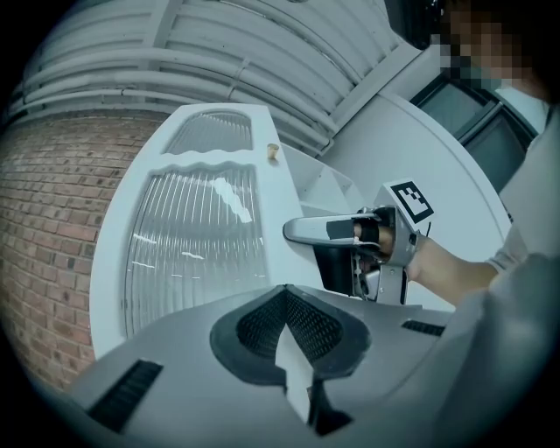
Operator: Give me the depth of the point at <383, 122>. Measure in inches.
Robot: 33.4 inches
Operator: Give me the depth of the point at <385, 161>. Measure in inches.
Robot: 34.2 inches
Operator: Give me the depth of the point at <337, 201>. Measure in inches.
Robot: 22.9 inches
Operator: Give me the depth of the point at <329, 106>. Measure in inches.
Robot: 45.1 inches
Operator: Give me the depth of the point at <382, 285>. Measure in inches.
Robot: 4.5 inches
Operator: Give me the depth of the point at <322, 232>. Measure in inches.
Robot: 5.1 inches
